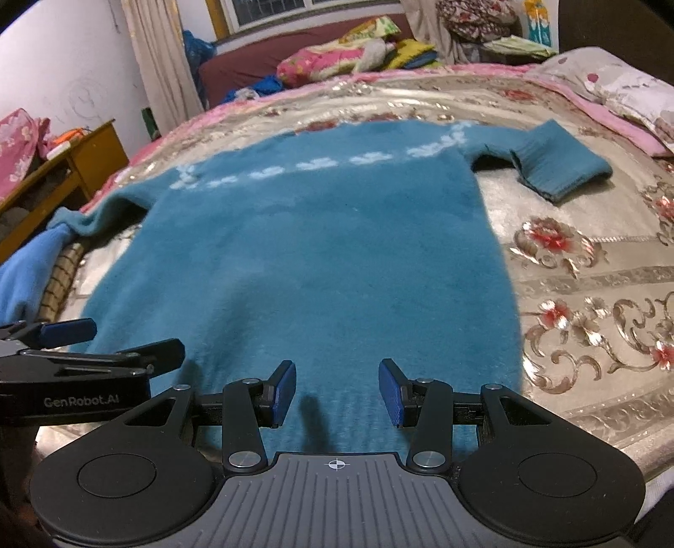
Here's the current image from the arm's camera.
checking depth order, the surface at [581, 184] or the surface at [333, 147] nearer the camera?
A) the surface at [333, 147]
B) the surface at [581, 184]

B

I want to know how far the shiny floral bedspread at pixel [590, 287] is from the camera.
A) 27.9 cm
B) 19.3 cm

B

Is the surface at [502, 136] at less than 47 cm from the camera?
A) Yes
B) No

A

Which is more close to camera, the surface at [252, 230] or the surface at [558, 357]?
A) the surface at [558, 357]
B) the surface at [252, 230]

A

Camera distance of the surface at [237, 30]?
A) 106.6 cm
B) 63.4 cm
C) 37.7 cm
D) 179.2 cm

D

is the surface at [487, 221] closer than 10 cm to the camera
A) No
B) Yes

A

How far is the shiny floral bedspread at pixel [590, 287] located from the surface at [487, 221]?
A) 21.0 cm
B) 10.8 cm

B

